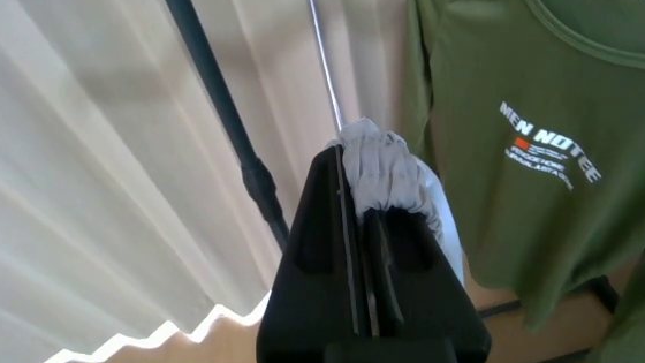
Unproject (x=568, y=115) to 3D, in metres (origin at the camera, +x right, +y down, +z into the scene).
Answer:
(0.236, -0.063, 0.354)

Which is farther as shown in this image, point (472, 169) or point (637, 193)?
point (472, 169)

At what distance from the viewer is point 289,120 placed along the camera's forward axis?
24.79 inches

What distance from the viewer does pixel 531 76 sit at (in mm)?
359

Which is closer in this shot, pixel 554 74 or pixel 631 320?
pixel 554 74

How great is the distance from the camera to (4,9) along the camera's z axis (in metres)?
0.452

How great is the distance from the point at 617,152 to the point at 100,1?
59.6 cm

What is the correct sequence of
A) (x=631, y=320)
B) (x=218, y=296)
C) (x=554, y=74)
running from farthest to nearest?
(x=218, y=296) → (x=631, y=320) → (x=554, y=74)

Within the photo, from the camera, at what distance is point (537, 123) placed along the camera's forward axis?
389mm

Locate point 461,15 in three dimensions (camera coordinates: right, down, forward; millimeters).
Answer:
(148, -176, 392)

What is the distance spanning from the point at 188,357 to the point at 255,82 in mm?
927

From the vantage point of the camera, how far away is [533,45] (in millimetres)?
337

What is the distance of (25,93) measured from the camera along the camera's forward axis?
0.531m

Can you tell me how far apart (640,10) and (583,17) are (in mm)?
36

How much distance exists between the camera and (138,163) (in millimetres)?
650

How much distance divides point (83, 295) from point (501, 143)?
100.1 cm

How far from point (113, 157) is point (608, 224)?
719mm

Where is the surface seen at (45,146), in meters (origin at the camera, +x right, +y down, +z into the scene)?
(-0.450, -0.056, 0.602)

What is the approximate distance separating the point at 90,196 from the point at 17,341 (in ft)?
2.292

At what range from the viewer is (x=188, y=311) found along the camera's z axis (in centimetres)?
106.7

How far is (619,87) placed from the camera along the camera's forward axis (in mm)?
301

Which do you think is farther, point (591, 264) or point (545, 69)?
point (591, 264)

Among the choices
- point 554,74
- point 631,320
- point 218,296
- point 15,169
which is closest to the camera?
point 554,74
